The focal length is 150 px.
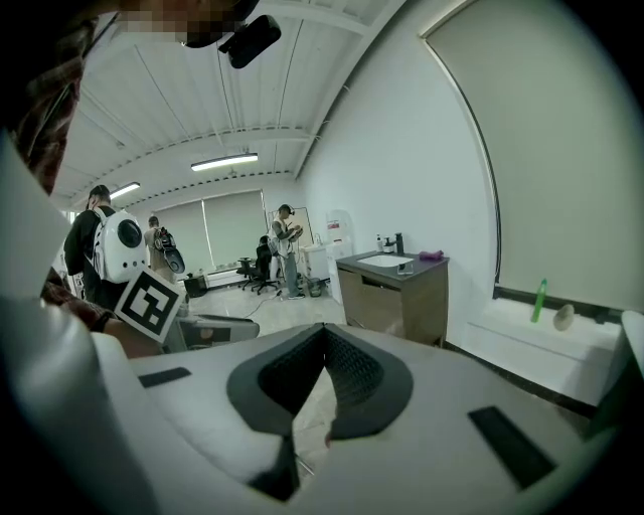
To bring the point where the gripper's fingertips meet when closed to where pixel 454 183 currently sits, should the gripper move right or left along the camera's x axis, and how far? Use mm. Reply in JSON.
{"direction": "right", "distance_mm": 819}

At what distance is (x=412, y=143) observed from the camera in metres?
0.91

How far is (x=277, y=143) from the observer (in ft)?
8.97

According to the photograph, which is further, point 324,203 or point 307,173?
point 307,173

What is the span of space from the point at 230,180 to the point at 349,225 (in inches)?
156.67

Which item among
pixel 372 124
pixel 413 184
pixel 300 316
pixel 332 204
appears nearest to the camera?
pixel 413 184

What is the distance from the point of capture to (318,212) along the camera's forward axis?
10.468 feet

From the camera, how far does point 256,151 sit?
2850mm

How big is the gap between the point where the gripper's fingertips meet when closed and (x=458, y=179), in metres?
1.13

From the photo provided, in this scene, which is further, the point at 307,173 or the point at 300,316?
the point at 307,173

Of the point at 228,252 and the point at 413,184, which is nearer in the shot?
the point at 413,184

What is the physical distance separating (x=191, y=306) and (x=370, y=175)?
166.56 inches

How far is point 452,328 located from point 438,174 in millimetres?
1104

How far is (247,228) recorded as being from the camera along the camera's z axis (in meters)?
4.23

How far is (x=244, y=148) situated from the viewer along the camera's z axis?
2.60 metres

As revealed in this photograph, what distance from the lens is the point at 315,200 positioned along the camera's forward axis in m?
3.23

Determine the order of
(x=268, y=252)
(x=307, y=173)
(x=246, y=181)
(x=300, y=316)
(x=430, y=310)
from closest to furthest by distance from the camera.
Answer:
(x=430, y=310)
(x=300, y=316)
(x=268, y=252)
(x=307, y=173)
(x=246, y=181)

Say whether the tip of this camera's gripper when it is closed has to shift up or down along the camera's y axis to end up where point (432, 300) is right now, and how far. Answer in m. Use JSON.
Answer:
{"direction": "down", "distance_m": 0.252}

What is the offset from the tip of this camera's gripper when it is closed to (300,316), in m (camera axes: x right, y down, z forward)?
(-0.303, 0.837, 1.893)

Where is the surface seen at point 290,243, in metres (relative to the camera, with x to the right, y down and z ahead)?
(-0.567, -0.140, 2.616)

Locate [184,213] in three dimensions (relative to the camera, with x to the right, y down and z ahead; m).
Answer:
(-4.176, -1.155, 3.608)

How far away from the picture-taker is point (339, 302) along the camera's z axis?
2.17 meters

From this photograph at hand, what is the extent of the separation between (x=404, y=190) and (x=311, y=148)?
256.5 centimetres

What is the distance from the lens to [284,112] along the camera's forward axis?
185.2 centimetres

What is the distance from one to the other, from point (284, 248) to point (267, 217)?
7.221ft

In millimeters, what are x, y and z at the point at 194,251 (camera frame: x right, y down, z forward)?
(-3830, 2, 3778)

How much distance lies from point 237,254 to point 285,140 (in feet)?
11.03
